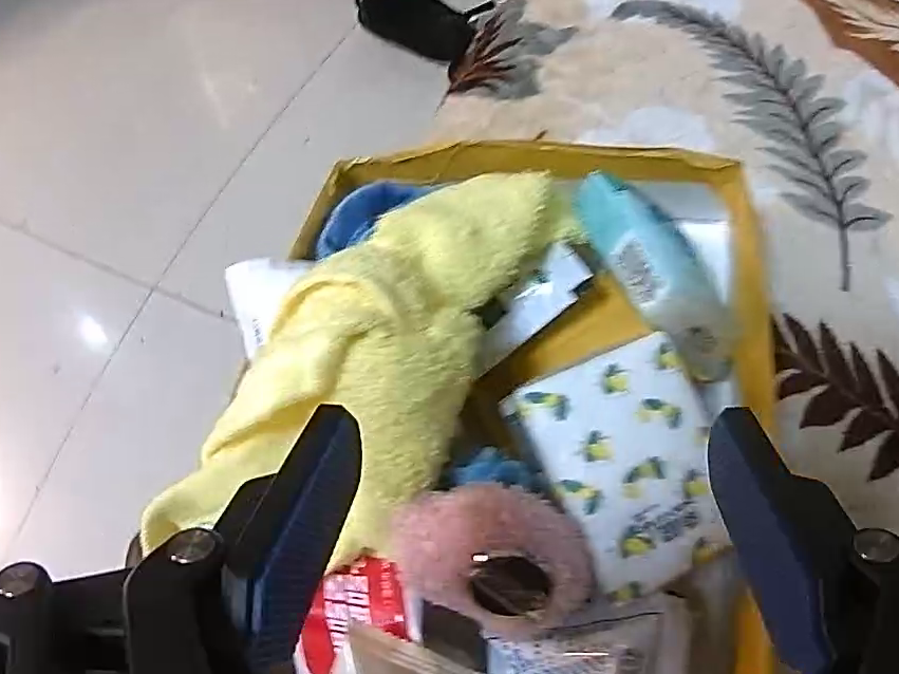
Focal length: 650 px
Reading the picture upward from its lower edge, which comes last, the pink fluffy toy or the teal tissue pack at pixel column 648, row 261? the teal tissue pack
Taking x to grow rightward, would the offset dx = x_centre - x_object for the yellow-rimmed box at pixel column 753, row 272 be positive or negative? negative
If the image were rotated 180 degrees, which side of the teal tissue pack at pixel column 648, row 261 would the pink fluffy toy be on, right or left? right
